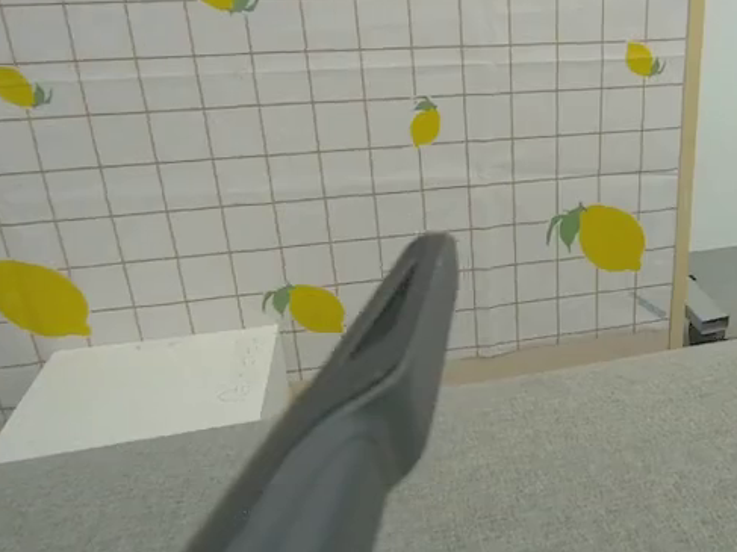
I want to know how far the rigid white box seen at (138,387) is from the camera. 816mm
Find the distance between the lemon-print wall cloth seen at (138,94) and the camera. 771mm
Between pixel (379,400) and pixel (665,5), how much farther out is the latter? 637mm
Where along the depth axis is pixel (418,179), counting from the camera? 814mm
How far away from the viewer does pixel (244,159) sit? 802mm
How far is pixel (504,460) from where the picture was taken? 300mm
